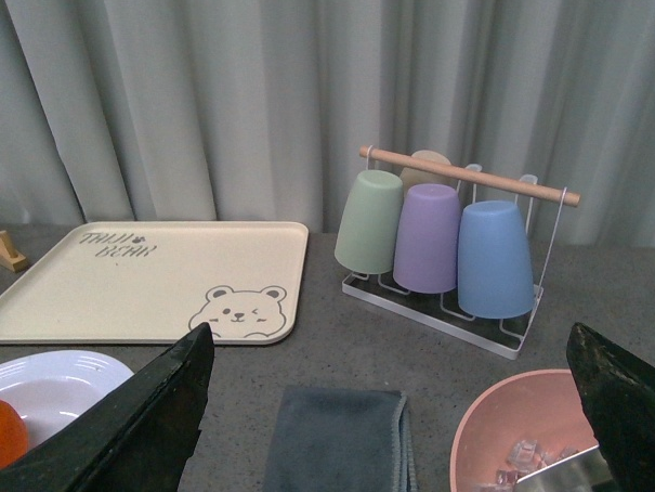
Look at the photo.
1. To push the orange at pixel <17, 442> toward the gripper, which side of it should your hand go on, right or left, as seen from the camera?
left
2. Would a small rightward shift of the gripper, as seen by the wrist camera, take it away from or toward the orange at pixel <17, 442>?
away from
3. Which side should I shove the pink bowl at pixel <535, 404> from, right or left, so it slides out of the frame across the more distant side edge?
right
